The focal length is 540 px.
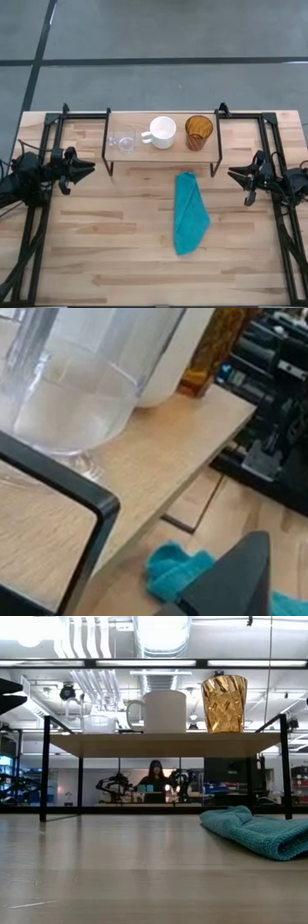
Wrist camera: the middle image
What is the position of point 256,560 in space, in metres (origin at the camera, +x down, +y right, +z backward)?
(0.016, 0.017, -0.088)

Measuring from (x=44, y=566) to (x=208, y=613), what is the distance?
113 millimetres

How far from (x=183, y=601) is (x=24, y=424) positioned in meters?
0.132

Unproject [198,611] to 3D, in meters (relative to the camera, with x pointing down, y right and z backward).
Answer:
(0.020, 0.006, -0.072)

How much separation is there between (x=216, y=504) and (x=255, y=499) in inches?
3.29

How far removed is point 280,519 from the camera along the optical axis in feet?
2.309

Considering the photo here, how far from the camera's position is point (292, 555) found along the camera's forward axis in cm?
62.3

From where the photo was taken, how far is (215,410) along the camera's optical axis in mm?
434

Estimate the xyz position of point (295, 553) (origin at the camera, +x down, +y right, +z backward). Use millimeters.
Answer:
(110, 169, -631)

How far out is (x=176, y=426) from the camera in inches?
13.83

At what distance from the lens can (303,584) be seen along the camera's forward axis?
1.866 feet

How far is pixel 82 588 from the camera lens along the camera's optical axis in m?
0.159

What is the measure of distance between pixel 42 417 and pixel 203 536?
404mm

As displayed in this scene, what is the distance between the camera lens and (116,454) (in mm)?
270

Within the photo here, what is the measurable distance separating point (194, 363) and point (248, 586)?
0.373 metres

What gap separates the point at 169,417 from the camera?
0.365 m

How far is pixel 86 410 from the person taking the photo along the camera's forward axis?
0.217 meters
